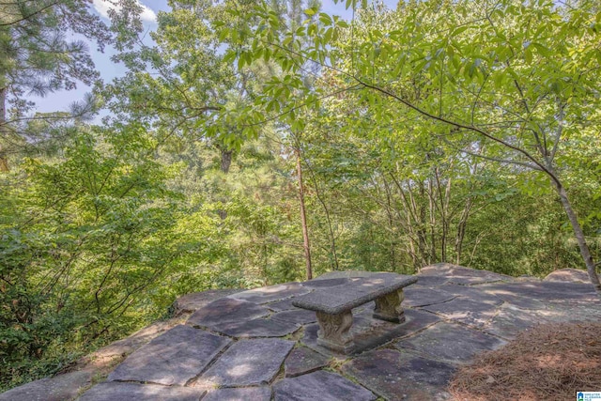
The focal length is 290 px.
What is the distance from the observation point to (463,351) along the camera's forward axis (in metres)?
2.01

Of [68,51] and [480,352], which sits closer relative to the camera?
[480,352]

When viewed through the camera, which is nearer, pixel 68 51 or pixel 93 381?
pixel 93 381

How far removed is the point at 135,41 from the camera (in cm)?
566

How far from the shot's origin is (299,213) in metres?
7.75

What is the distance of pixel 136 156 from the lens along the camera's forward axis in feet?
15.7

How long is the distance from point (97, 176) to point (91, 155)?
0.31m

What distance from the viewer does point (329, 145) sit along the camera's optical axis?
18.8 feet

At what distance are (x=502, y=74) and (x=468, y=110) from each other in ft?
3.81

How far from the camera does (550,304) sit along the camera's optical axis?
9.31 ft

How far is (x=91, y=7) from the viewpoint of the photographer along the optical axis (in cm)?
442

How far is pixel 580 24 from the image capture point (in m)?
1.46

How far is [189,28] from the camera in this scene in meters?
6.72

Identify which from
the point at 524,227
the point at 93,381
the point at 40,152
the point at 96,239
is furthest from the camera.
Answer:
the point at 524,227

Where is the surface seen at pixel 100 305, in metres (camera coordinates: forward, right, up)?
(4.11, -2.87, -1.51)

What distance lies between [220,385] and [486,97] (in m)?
3.36

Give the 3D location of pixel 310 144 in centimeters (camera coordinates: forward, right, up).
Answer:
(575, 20, 113)

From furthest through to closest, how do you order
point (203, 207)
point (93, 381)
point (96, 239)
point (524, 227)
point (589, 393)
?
point (524, 227) > point (203, 207) > point (96, 239) > point (93, 381) > point (589, 393)

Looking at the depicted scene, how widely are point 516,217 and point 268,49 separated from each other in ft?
28.1

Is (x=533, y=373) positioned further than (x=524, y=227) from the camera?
No

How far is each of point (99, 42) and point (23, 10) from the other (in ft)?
3.90

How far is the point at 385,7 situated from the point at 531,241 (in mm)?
6982

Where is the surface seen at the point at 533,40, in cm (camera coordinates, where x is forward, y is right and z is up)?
(139, 113, 77)
